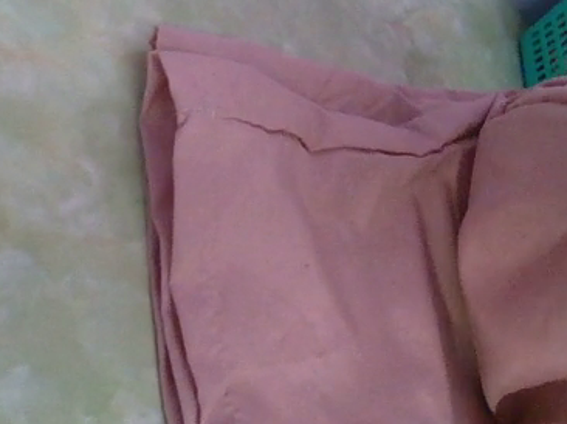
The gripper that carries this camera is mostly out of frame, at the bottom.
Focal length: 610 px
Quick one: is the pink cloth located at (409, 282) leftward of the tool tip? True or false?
false

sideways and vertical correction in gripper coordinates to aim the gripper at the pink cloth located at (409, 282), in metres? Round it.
You'd move 0.09 m right and 0.11 m down.

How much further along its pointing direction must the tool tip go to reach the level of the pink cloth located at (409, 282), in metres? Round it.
0.21 m from the fingertips.

